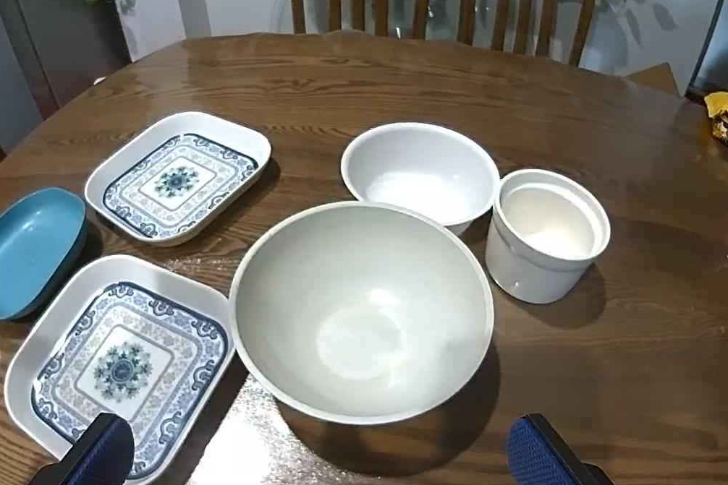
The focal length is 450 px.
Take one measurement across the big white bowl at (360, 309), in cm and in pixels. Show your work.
Real size ≈ 13.9 cm
Edge pixels: (230, 313), (493, 313)
Size in the image = 493 - 230 = 263 px
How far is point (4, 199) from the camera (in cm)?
39.3
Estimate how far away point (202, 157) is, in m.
0.391
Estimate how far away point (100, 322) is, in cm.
29.1
